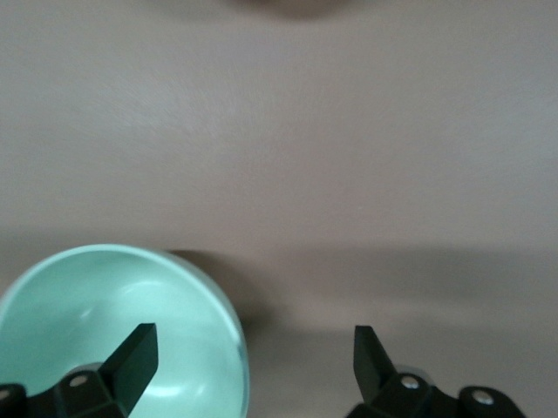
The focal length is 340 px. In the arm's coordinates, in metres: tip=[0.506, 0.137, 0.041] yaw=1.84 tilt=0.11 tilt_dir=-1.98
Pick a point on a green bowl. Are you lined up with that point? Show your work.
Green bowl: at (74, 306)
Where the gripper would land: (269, 302)
Error right in the picture: about -0.117 m
Error up in the picture: about 0.000 m
Picture right, in the arm's axes = (cos(yaw), sin(yaw)) = (cos(1.84), sin(1.84)) = (-0.266, 0.964)
Picture up, in the arm's axes = (-sin(yaw), cos(yaw)) = (-0.964, -0.266)
Move = error right * picture right + error up * picture up = -0.117 * (-0.266, 0.964) + 0.000 * (-0.964, -0.266) = (0.031, -0.113) m
New position = tip + move = (0.506, 0.137) + (0.031, -0.113) = (0.537, 0.024) m
Distance to move = sqrt(0.031^2 + (-0.113)^2) = 0.117 m
Lined up (within 0.02 m)? 0.117 >= 0.02, so no
